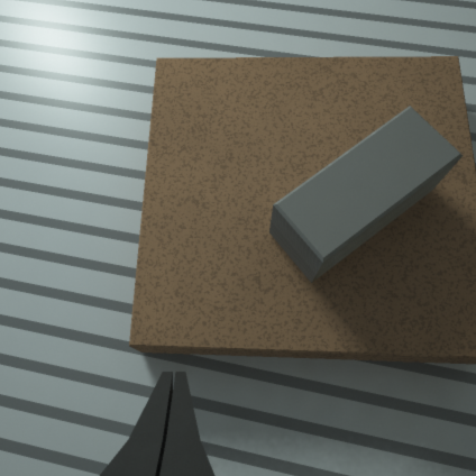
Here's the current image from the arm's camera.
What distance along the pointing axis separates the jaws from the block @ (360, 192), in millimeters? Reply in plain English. The approach depth from the fingertips to the block @ (360, 192) is about 63 mm.
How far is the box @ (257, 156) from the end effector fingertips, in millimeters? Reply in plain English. From the fingertips, the distance to the box @ (257, 156) comes to 139 mm.
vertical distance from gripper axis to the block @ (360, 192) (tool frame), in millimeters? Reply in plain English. Viewed through the wrist-mounted camera, the block @ (360, 192) is displaced vertically from the gripper's boresight by 51 mm up.
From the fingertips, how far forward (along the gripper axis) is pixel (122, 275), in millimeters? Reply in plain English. Along the tool axis, pixel (122, 275) sits beyond the tool tip by 117 mm.
